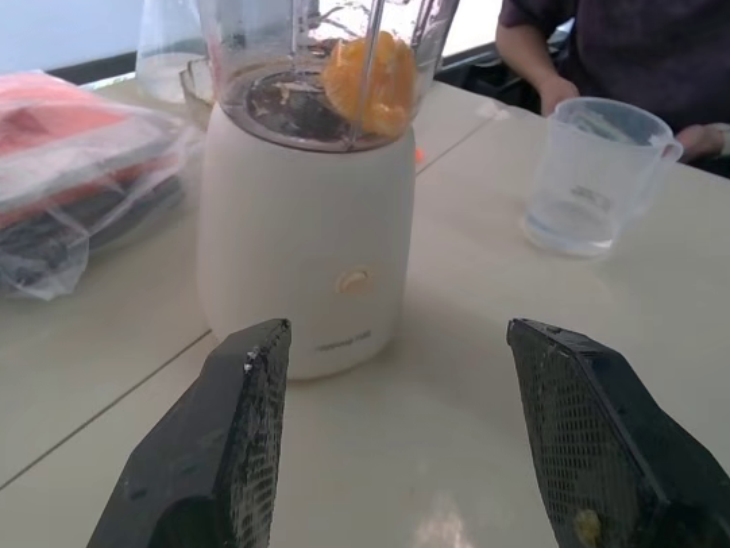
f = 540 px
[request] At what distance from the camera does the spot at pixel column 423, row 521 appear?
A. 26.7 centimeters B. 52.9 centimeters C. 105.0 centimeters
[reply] A.
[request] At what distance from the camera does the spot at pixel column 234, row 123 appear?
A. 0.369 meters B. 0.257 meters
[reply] B.
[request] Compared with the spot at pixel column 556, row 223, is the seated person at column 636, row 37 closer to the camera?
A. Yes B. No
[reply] B.
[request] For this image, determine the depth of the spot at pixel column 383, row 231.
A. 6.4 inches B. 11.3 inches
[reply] B.
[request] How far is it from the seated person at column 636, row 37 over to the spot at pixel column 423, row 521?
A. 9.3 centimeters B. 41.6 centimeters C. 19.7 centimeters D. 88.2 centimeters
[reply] D.
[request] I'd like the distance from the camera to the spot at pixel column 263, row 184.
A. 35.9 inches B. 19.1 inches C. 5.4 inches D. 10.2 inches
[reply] D.
